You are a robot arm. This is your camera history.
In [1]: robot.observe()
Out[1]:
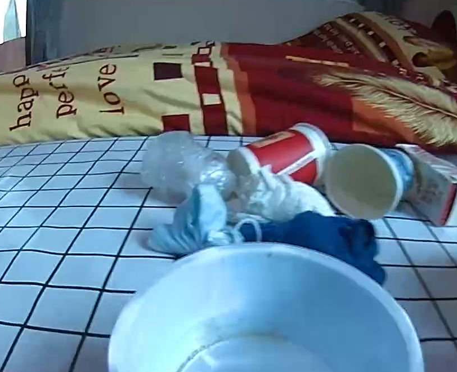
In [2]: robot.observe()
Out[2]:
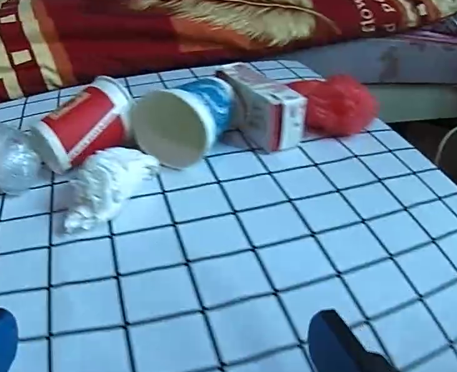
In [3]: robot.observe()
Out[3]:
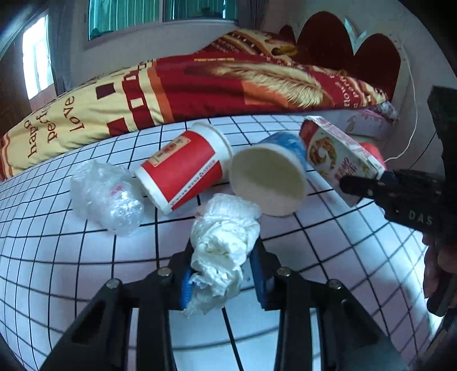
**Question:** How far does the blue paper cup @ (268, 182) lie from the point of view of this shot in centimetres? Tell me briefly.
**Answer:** Estimated at 14.9 centimetres.

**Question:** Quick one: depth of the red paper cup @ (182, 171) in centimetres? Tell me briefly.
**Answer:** Close to 14.2 centimetres.

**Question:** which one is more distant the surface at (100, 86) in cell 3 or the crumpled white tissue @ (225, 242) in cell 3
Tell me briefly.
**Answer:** The surface at (100, 86) in cell 3, I'd say.

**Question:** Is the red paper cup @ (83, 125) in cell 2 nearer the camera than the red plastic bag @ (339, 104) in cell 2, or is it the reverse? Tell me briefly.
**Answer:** The red paper cup.

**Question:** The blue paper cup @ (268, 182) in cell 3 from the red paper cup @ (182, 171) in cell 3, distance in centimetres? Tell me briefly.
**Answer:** About 7.4 centimetres.

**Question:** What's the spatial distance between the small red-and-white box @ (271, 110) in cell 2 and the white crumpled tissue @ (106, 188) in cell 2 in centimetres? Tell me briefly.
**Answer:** They're about 15.4 centimetres apart.

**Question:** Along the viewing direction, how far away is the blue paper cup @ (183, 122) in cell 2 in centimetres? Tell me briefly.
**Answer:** Roughly 30.1 centimetres from the viewpoint.

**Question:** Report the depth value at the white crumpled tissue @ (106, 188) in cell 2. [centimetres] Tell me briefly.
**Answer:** Estimated at 26.5 centimetres.

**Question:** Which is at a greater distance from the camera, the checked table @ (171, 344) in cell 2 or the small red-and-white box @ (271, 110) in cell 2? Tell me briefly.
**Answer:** The small red-and-white box is farther.

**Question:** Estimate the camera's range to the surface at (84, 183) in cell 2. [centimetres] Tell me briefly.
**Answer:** Estimated at 26.3 centimetres.

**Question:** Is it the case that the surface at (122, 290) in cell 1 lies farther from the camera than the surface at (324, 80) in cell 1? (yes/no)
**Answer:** No.

